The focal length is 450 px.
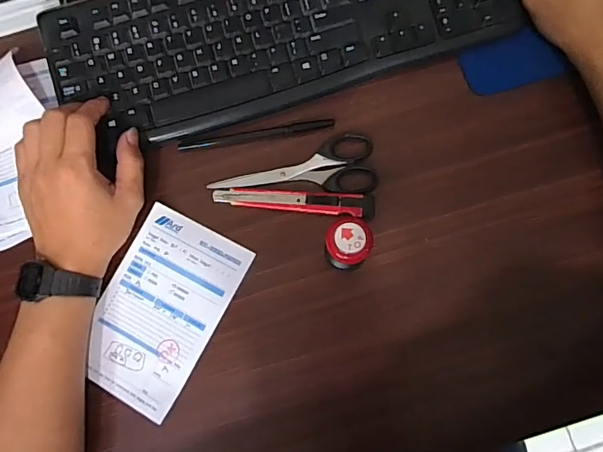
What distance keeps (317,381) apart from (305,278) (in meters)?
0.090

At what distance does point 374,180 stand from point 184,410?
26.0 centimetres

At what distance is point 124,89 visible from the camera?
41.7cm

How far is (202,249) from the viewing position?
412 mm

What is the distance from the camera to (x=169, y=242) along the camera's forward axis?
0.413 m

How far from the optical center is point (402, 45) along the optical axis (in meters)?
0.417

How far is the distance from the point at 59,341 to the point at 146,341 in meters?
0.070

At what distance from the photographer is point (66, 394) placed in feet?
1.174

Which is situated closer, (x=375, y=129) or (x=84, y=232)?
(x=84, y=232)

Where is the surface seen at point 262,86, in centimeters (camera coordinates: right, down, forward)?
(-3.6, -13.1, 41.8)

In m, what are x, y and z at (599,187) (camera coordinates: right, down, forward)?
(0.265, -0.034, 0.400)

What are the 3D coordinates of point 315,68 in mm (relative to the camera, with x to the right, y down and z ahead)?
(13, -146, 415)

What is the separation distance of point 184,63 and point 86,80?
93mm

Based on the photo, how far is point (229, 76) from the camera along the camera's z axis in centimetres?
41.9

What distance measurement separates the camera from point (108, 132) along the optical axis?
413 millimetres

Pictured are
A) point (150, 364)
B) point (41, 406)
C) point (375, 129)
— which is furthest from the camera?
point (375, 129)

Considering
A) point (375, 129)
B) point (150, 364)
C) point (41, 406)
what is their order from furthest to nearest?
point (375, 129) > point (150, 364) > point (41, 406)

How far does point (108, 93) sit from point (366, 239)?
10.86 inches

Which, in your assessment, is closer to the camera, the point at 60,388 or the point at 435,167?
the point at 60,388

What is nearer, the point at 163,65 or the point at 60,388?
the point at 60,388

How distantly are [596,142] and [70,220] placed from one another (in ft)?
1.511

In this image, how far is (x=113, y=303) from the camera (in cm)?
40.4

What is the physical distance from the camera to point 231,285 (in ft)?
1.317
